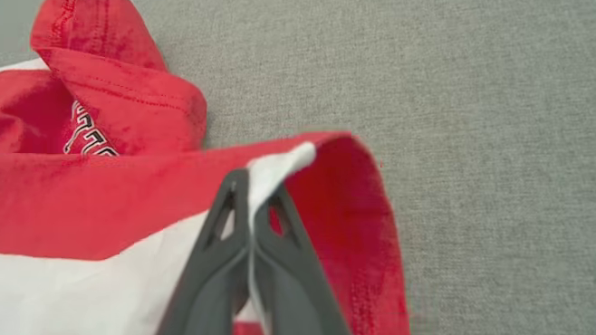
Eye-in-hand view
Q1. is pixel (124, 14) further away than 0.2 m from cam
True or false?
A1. True

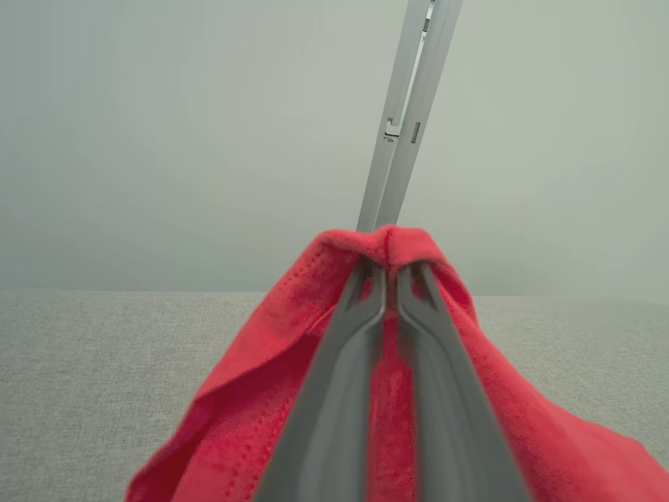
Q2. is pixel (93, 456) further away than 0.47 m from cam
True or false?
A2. False

